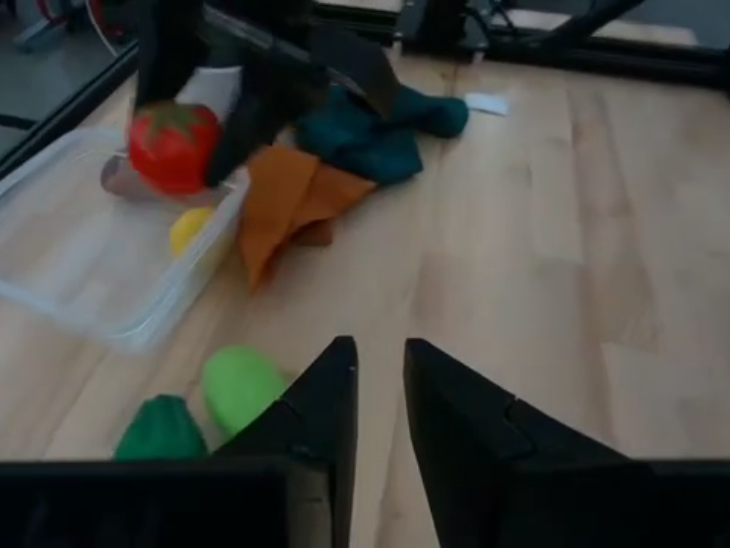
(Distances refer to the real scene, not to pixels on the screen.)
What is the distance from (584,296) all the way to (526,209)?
0.349ft

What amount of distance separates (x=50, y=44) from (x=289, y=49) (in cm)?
342.7

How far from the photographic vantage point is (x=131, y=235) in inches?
16.28

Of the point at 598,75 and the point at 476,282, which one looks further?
the point at 598,75

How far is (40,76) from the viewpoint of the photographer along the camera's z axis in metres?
2.58

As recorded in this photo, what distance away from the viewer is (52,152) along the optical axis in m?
0.38

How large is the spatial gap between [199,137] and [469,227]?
0.27 m

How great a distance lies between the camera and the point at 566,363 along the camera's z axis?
360mm

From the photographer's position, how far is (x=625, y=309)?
398 mm

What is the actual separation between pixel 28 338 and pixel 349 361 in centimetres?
34.6

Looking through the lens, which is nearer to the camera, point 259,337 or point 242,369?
point 242,369

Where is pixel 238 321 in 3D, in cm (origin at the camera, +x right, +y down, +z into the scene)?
(-9.5, 3.6, 36.3)

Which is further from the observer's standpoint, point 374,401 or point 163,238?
point 163,238

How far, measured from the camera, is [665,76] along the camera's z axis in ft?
2.18

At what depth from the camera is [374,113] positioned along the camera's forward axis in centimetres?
48.4

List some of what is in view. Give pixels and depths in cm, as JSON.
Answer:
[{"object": "tupperware", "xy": [46, 250], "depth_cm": 39.5}]

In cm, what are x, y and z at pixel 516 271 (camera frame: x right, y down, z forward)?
(12.5, -0.2, 41.7)

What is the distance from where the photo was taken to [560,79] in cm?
65.4
